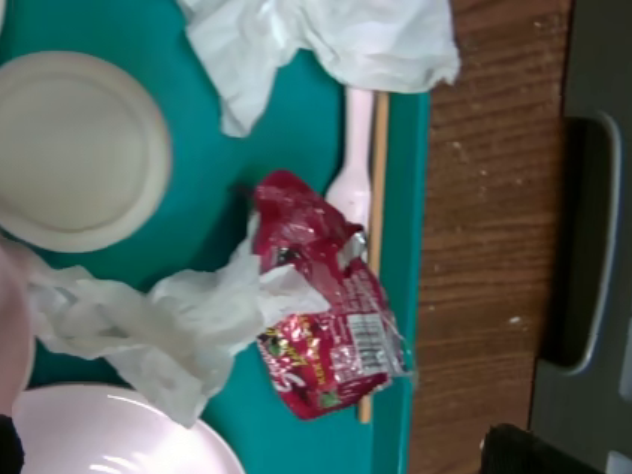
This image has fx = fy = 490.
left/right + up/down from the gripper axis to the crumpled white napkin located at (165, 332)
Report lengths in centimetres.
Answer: left 4 / down 5
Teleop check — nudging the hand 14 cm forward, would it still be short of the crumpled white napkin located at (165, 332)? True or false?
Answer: false
